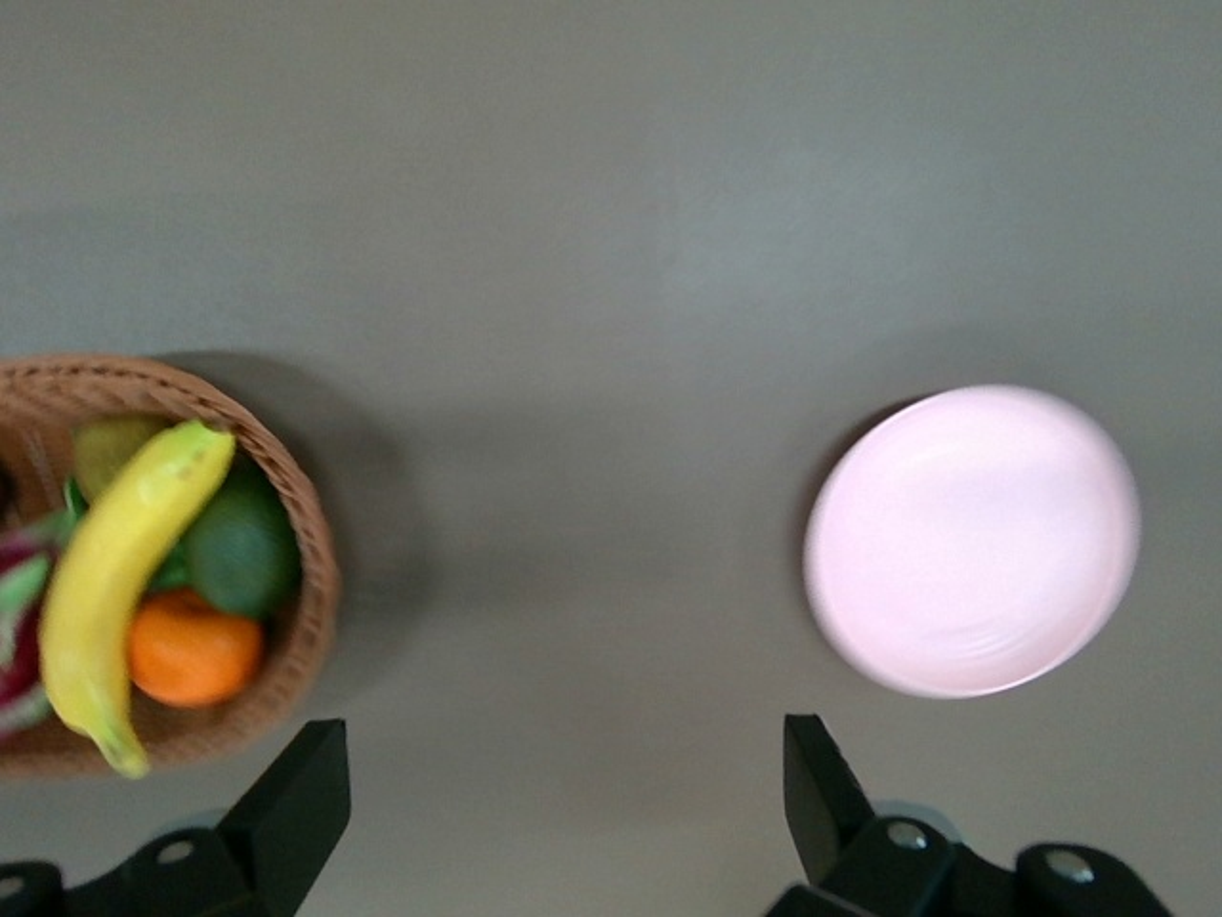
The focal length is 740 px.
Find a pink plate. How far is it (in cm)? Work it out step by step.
Location: (974, 530)
Edges: (817, 619), (1125, 465)
Size in pixels = sqrt((1125 - 817)^2 + (619 - 465)^2) = 344 px
Actual size ≈ 21.0 cm
Depth = focal length * actual size / size in pixels = 740 * 21.0 / 344 = 45.2 cm
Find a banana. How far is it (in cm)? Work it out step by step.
Location: (128, 530)
Edges: (82, 734), (165, 430)
Size in pixels = sqrt((165 - 82)^2 + (734 - 430)^2) = 315 px
Actual size ≈ 17.2 cm
Depth = focal length * actual size / size in pixels = 740 * 17.2 / 315 = 40.4 cm
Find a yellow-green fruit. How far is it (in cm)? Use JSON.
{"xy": [107, 440], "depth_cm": 41.4}
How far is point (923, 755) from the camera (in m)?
0.50
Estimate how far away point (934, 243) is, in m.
0.44
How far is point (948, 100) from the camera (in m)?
0.43
